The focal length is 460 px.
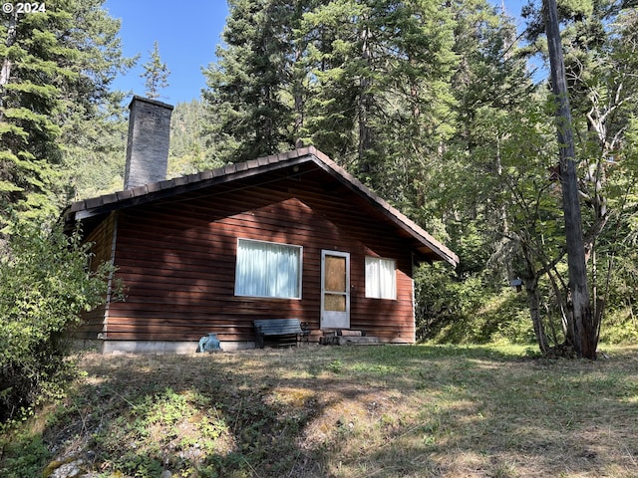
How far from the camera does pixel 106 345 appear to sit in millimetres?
9070

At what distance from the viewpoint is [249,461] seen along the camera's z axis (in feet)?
13.8

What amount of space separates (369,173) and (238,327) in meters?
10.6

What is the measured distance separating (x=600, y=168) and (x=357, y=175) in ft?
35.4

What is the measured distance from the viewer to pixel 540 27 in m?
19.8

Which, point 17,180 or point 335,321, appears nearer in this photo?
point 335,321

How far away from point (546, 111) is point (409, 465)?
6.93 meters

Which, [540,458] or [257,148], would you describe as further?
[257,148]

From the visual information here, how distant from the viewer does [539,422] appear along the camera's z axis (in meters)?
4.65

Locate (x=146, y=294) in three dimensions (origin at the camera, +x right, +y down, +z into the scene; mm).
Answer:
(-3640, 1164, 9609)

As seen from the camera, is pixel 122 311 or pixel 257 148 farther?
pixel 257 148

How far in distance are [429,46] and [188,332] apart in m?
14.3

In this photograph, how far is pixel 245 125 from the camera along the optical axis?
23391mm

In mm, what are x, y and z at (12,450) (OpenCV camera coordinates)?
(-3155, 2180, 4699)

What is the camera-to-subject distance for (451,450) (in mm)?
4051

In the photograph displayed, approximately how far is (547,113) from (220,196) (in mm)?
7055

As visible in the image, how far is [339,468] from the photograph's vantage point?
13.1ft

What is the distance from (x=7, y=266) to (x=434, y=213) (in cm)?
1347

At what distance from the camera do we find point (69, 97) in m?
22.1

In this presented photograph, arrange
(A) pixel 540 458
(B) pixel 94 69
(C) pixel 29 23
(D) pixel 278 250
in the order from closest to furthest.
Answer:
(A) pixel 540 458
(D) pixel 278 250
(C) pixel 29 23
(B) pixel 94 69

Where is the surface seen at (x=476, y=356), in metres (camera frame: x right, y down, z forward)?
(3.32, 2.48, 9.66)

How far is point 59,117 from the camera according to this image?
2109cm

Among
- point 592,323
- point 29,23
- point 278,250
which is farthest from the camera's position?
point 29,23
